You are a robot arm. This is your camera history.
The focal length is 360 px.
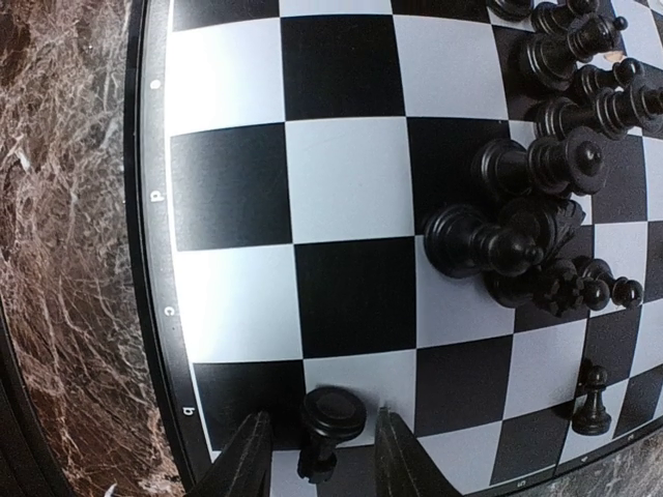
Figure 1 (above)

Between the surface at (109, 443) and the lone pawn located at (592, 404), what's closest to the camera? lone pawn located at (592, 404)
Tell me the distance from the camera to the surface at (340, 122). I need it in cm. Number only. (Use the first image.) 8.7
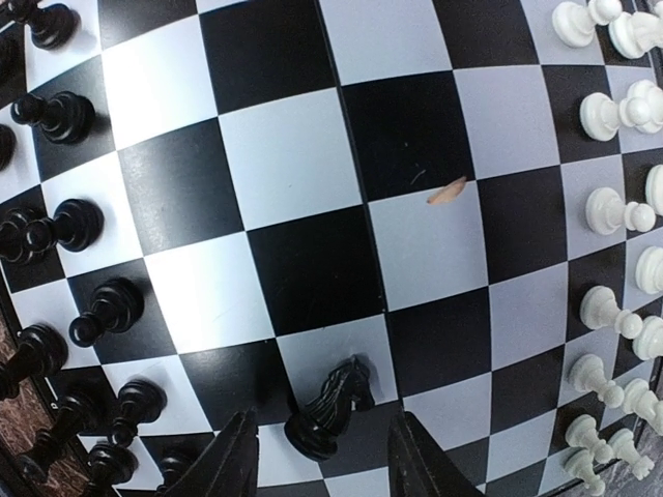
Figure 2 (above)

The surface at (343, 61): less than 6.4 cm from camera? no
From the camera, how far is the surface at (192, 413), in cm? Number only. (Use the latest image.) 10.5
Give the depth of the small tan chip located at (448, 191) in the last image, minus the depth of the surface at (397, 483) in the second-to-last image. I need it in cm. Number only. 2.3
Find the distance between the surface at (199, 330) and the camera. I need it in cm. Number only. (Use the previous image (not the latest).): 9.1
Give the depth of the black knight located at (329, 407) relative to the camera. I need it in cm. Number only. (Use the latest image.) 9.3
